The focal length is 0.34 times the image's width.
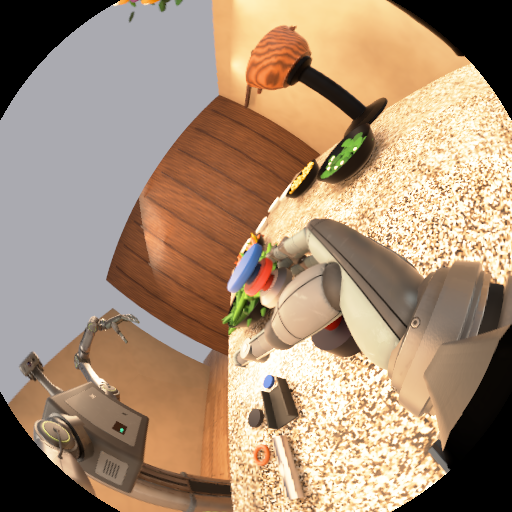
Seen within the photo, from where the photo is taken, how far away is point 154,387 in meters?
2.184

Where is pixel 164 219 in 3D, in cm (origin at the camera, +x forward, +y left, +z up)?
(239.2, 140.8, 56.1)

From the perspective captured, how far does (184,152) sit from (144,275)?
6.850ft

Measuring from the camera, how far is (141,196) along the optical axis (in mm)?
2275

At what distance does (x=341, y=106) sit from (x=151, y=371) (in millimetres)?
4469

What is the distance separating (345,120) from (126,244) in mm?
3680

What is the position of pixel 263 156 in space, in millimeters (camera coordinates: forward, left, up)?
(2405, -116, 1544)

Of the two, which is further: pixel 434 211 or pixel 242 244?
pixel 242 244

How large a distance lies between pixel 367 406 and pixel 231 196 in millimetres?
2615

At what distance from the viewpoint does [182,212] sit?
241.2 centimetres

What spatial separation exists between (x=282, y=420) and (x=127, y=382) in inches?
134.40

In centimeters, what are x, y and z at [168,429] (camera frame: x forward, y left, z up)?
(153.8, 140.9, -279.3)

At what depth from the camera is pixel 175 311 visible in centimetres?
265.0

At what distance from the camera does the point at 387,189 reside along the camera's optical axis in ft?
1.084

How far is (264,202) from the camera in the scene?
2.531m

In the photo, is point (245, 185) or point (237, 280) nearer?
point (237, 280)

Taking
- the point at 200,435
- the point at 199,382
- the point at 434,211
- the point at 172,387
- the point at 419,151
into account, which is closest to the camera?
the point at 434,211

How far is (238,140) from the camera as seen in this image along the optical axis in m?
2.314

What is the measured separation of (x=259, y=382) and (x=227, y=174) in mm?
2587

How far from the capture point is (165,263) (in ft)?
8.216

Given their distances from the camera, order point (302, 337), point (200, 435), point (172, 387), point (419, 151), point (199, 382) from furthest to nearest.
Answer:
1. point (199, 382)
2. point (172, 387)
3. point (200, 435)
4. point (419, 151)
5. point (302, 337)

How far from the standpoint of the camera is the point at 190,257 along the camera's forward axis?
8.328 ft

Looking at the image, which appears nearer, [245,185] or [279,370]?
[279,370]
